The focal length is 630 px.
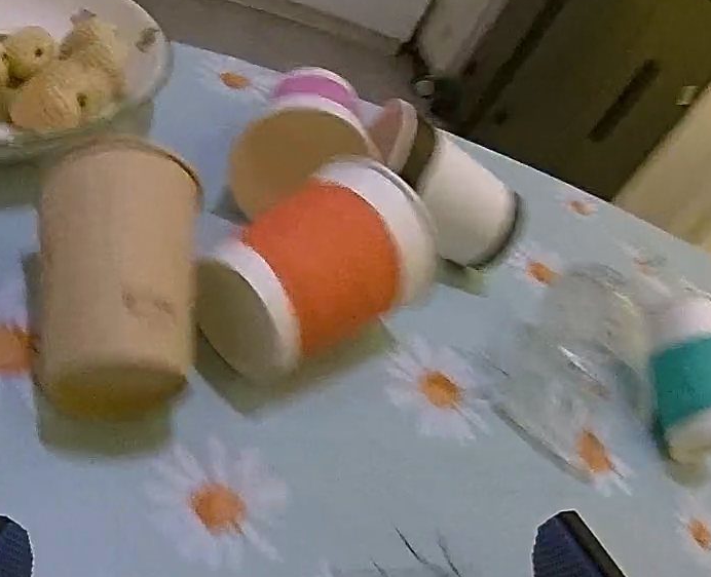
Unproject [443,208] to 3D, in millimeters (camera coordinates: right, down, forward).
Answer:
(47, -42, 333)

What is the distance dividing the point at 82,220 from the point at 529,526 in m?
0.237

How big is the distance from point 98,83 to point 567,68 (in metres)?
1.072

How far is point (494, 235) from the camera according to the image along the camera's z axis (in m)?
0.351

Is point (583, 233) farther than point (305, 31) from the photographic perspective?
No

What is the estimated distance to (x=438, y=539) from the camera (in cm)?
25.3

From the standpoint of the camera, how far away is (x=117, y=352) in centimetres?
18.7

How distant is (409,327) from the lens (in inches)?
12.97

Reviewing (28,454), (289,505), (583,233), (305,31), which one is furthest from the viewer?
(305,31)

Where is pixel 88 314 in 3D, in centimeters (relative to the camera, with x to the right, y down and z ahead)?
(-8.5, 0.7, 19.0)

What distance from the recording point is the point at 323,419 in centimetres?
26.7

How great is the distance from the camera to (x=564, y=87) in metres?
1.177

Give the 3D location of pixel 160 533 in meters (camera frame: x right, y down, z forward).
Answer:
(-0.067, 0.085, 0.203)

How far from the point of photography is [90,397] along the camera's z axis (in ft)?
0.664

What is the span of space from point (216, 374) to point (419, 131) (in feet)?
0.536

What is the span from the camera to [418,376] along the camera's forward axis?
1.015 feet

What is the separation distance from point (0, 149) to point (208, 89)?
16.4cm

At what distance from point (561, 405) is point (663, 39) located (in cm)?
102.5

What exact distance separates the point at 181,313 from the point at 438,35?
147.8 cm

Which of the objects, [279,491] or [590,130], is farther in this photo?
[590,130]

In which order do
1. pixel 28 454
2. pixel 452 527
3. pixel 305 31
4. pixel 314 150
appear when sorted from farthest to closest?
pixel 305 31 > pixel 314 150 > pixel 452 527 > pixel 28 454

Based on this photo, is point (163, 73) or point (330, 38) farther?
point (330, 38)

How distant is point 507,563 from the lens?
0.261 meters
